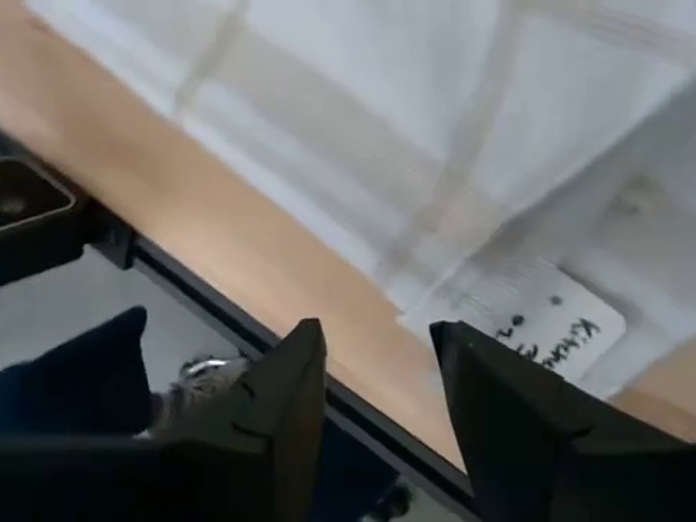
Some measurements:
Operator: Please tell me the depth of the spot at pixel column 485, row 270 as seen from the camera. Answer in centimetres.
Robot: Approximately 13.4 centimetres.
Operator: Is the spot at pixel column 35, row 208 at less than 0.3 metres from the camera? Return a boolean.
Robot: True
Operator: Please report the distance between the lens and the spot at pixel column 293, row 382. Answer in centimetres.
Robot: Approximately 7.0 centimetres.
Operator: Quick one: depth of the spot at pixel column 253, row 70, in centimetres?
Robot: Approximately 14.4 centimetres.
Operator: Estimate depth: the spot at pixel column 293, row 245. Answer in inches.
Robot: Approximately 6.4 inches.
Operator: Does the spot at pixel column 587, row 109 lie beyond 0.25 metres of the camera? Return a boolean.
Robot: False
